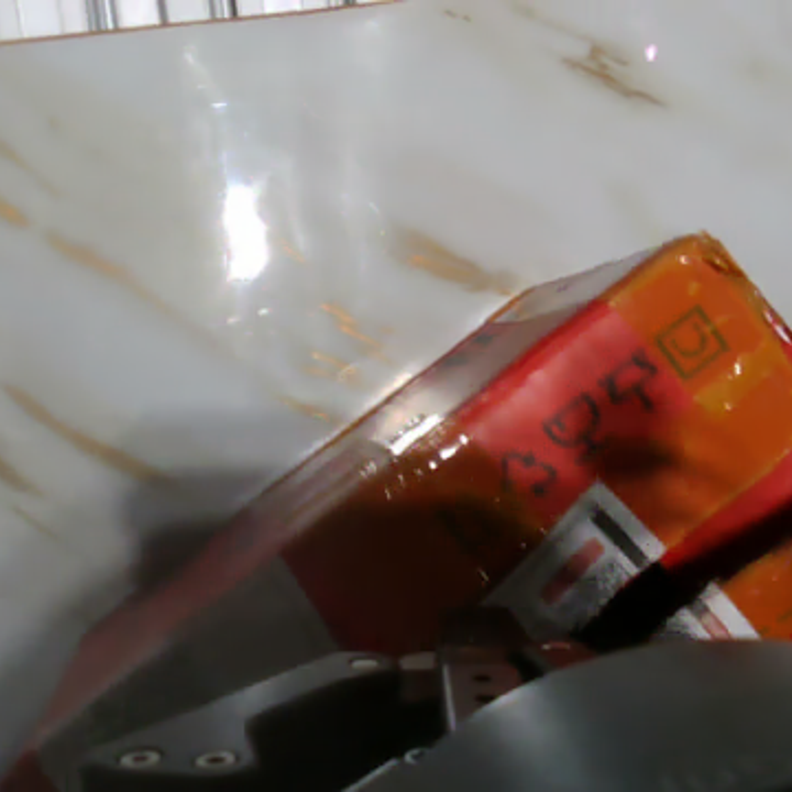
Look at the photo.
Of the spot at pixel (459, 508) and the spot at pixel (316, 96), the spot at pixel (459, 508) is higher.
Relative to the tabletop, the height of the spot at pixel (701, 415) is fifteen centimetres.
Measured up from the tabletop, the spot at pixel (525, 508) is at fifteen centimetres.
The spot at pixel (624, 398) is fifteen centimetres above the tabletop.
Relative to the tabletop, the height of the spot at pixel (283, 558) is fifteen centimetres.
